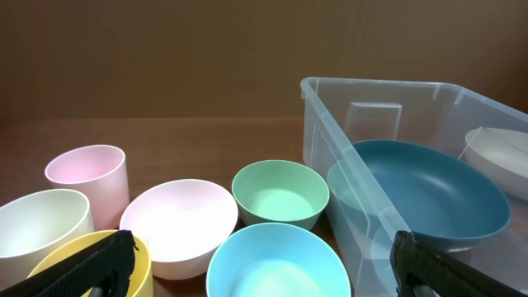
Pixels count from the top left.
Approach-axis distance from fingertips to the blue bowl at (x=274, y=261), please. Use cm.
About 12.8 centimetres.

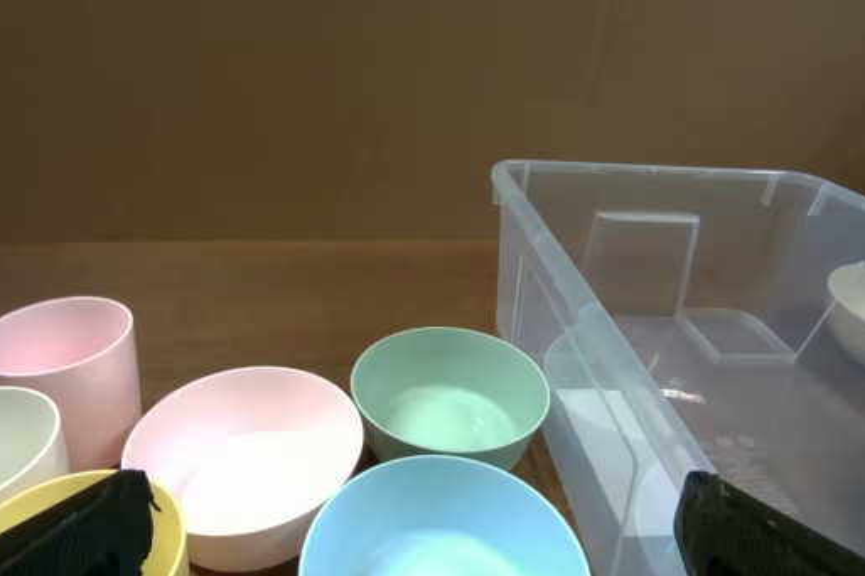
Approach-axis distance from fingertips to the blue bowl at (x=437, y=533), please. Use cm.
About 12.8 centimetres.

